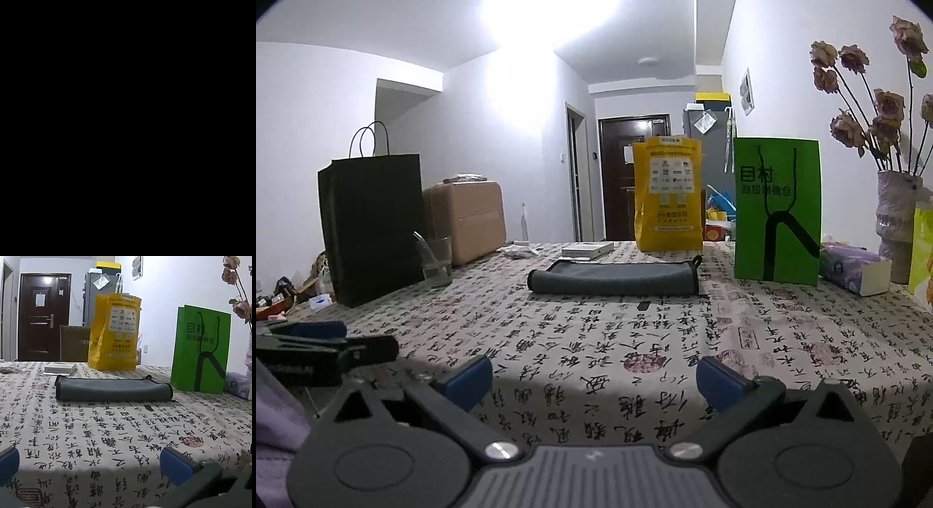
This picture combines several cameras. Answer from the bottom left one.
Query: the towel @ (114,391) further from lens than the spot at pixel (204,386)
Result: No.
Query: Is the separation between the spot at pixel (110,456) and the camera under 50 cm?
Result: Yes.
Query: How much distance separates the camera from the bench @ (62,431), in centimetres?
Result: Close to 34.5 cm.
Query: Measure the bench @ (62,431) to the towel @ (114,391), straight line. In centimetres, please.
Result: Approximately 19.5 cm.
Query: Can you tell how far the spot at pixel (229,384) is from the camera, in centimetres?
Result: I'd estimate 72.0 cm.
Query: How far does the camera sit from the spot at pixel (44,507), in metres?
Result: Maybe 0.239 m.
